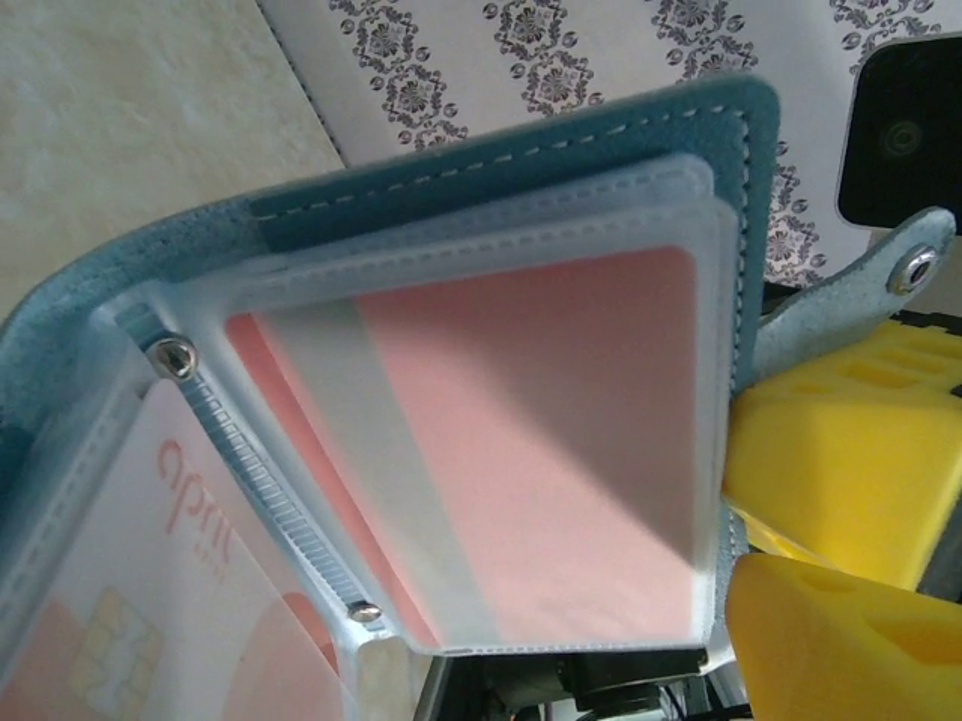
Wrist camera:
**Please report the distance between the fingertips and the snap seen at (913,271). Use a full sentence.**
From the fingertips, the distance to the snap seen at (913,271) comes to 3.6 inches.

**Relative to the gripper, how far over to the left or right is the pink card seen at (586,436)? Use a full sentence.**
Compared with the fingertips, the pink card seen at (586,436) sits off to the side by 0.6 inches to the right.

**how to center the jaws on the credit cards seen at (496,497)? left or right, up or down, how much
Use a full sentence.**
The planar move that aligns the end effector with the credit cards seen at (496,497) is 0.1 inches to the right and 0.5 inches up.

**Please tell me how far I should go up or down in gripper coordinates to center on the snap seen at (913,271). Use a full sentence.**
In the end effector's frame, the vertical correction needed to align with the snap seen at (913,271) is 1.7 inches up.

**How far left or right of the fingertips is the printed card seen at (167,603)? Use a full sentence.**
Measured sideways from the fingers, the position of the printed card seen at (167,603) is 1.6 inches to the left.

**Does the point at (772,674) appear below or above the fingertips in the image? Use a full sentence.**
The point at (772,674) appears below the fingertips in the image.

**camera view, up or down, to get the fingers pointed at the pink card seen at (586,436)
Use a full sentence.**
For the fingers to point right at the pink card seen at (586,436), the wrist-cam view says move up.

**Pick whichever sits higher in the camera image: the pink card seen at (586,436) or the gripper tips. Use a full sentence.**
In the camera image, the pink card seen at (586,436) appears higher than the gripper tips.

